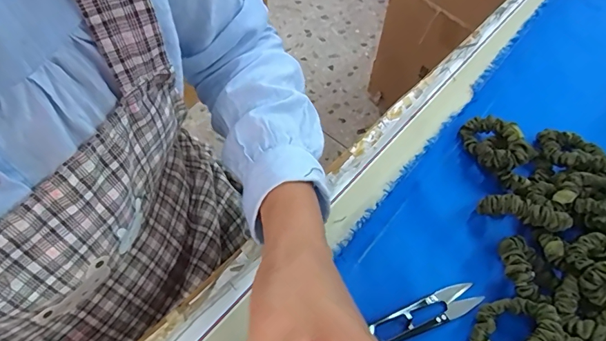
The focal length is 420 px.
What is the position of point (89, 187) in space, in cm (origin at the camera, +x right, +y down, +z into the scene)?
(-12.4, 1.0, 24.3)

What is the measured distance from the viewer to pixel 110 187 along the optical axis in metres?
0.257

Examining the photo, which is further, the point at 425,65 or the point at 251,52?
the point at 425,65

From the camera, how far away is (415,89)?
18.03 inches

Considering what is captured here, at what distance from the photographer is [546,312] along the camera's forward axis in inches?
11.34

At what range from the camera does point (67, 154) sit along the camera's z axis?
0.755 feet

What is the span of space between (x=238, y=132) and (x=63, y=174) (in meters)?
0.119

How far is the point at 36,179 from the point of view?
225mm

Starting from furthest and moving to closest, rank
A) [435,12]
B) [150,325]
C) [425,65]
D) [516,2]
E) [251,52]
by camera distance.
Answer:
[425,65] > [435,12] > [516,2] > [150,325] > [251,52]

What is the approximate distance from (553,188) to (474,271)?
0.102 meters

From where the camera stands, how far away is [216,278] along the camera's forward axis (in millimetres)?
329

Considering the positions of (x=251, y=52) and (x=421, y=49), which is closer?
(x=251, y=52)

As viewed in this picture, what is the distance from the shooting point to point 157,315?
39.3 cm

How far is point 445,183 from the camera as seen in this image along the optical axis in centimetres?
39.1

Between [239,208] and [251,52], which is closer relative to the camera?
[251,52]

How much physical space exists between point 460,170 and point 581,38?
278 millimetres

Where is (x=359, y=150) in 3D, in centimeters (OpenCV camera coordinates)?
(5.5, -1.9, 40.7)

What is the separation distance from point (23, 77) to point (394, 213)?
28.2 cm

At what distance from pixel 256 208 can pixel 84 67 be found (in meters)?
0.132

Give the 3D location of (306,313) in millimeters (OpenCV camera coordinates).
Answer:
(2, 72, 210)

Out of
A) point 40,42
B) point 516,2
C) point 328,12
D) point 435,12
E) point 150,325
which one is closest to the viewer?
point 40,42

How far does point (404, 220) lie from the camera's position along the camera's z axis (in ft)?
1.191

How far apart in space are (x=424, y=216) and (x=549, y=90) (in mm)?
241
